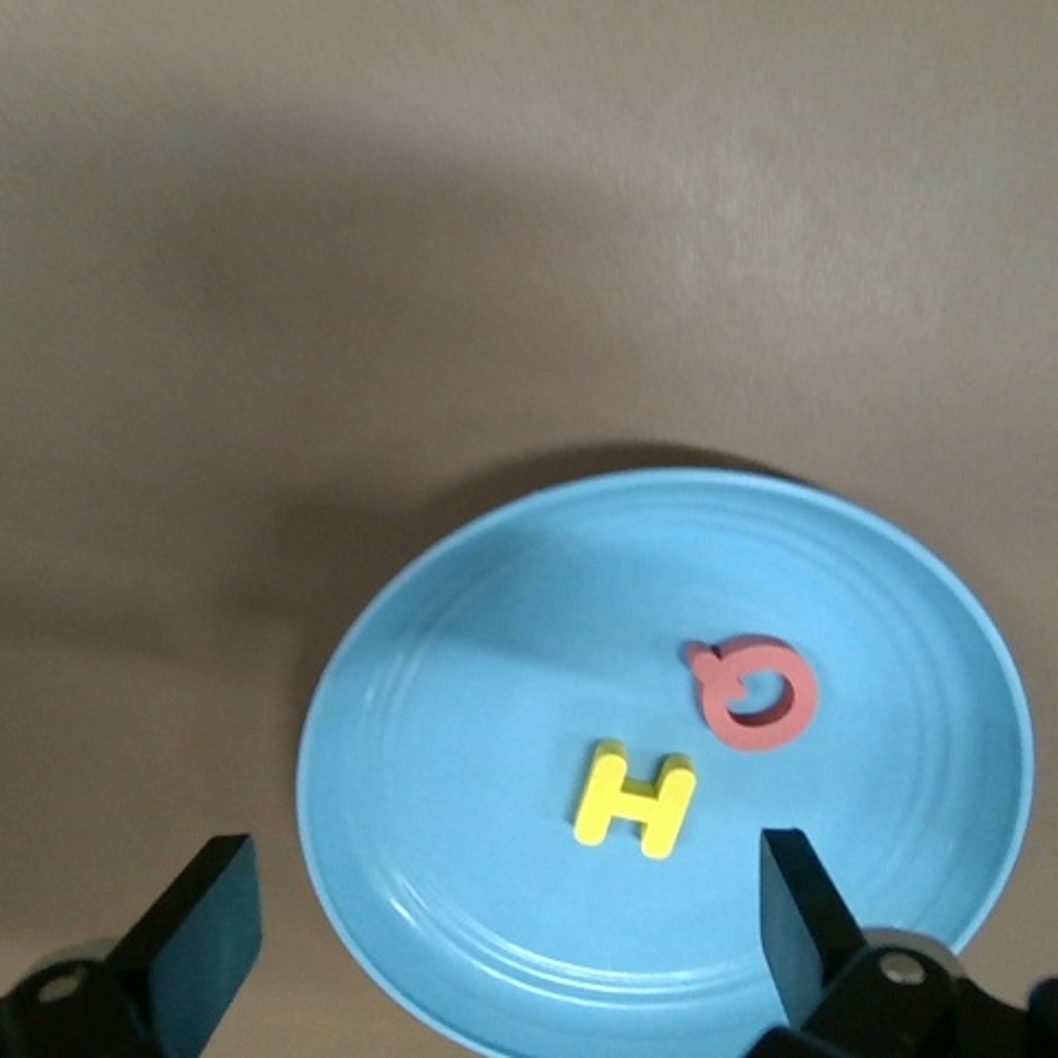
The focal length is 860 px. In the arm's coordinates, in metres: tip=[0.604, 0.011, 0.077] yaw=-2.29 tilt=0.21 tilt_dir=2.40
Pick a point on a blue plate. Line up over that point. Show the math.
Blue plate: at (530, 638)
Going straight down, the gripper lands at: (525, 662)
Error right in the image ~ 0.002 m
Error up in the image ~ 0.007 m
Image right, in the arm's axes = (cos(yaw), sin(yaw)) = (cos(-2.29), sin(-2.29)) = (-0.659, -0.752)
Image up, in the arm's axes = (-sin(yaw), cos(yaw)) = (0.752, -0.659)
Move = error right * image right + error up * image up = 0.002 * (-0.659, -0.752) + 0.007 * (0.752, -0.659) = (0.004, -0.006) m
Target = tip + move = (0.604, 0.011) + (0.004, -0.006) = (0.608, 0.005) m
Length of the move = sqrt(0.004**2 + (-0.006)**2) = 0.007 m
Lined up to begin with (within 0.02 m)? 0.007 < 0.02, so yes
